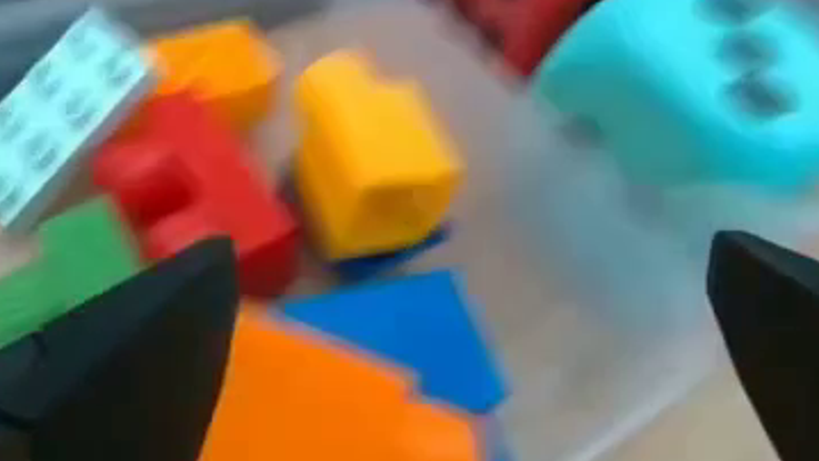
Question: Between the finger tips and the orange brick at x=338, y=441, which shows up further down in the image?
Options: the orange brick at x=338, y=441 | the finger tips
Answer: the orange brick at x=338, y=441

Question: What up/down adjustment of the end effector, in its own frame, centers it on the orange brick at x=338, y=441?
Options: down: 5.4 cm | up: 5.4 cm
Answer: down: 5.4 cm

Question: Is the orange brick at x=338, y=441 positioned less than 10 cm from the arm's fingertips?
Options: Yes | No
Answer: Yes

